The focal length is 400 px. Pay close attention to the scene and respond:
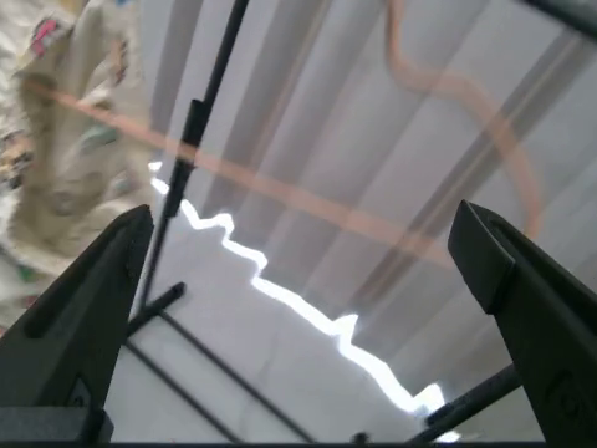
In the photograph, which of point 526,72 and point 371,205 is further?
point 371,205

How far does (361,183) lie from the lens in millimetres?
1088

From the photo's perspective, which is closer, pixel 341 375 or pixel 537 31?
pixel 537 31

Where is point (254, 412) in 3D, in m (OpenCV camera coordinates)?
(-0.124, 0.529, 1.121)

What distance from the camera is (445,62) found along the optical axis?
2.831 feet

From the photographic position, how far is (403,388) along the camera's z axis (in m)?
1.344

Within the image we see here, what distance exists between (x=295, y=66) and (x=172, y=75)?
47.3 cm

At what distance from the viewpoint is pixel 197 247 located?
1430mm

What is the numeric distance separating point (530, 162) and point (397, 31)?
40.6 cm

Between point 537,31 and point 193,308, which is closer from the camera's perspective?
point 537,31

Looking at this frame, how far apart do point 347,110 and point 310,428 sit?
34.95 inches

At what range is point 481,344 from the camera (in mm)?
1186

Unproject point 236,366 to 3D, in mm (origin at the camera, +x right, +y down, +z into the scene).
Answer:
(-184, 425, 1192)

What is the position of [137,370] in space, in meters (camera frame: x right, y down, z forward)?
(-0.434, 0.394, 1.055)

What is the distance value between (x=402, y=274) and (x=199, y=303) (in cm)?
63.4

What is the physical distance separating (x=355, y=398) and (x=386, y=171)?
0.726 meters

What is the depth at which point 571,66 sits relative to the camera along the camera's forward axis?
784mm

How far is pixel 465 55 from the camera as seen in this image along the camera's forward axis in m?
0.840

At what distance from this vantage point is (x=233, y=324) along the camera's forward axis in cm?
128.8

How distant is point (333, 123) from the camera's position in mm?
1053

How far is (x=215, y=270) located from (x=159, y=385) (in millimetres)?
443
